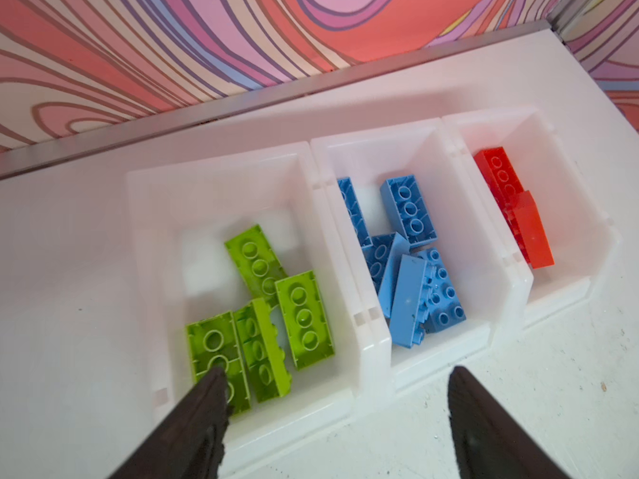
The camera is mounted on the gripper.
### Would a block dropped immediately to the image-left of the green brick near (x=298, y=290) crowd the space between the green brick near (x=298, y=290) and the blue brick near (x=409, y=219)?
No

### From the viewpoint of someone standing in front of the camera but facing away from the lens, on which side, left or right, does the green brick near (x=298, y=290) sit relative to the blue brick near (x=409, y=219)?
Left

